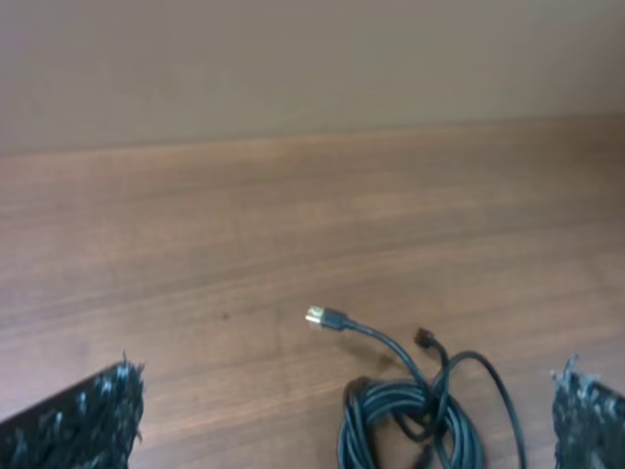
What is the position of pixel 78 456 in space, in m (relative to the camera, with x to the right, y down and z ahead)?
(-0.041, 0.040, 0.082)

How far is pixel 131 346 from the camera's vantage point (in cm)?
40.1

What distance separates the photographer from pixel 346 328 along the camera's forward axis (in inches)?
16.49

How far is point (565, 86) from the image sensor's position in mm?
674

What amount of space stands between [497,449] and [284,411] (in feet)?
0.592

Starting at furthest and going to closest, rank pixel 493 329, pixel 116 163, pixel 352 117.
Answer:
pixel 352 117
pixel 116 163
pixel 493 329

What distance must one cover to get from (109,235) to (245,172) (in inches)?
6.82

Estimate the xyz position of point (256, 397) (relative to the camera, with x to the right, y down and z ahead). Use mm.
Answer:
(-46, 137, 372)

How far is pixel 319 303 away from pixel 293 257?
6.4 cm

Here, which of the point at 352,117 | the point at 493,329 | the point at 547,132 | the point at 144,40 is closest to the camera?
the point at 493,329

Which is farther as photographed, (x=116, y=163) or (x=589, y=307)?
(x=116, y=163)

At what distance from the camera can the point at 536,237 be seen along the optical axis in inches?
20.29

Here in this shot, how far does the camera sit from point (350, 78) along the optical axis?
23.12 inches

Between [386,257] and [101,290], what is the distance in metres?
0.289

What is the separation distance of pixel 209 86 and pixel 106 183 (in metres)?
0.169

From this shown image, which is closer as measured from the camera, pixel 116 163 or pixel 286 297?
pixel 286 297

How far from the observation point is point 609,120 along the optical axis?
71.8 cm

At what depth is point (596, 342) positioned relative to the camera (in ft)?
1.369

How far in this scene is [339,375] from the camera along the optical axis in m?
0.387

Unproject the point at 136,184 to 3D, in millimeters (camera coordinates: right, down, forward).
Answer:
(-208, -59, 543)

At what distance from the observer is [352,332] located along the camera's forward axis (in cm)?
41.7

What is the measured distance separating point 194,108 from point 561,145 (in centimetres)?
55.0

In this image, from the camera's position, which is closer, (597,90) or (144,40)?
(144,40)
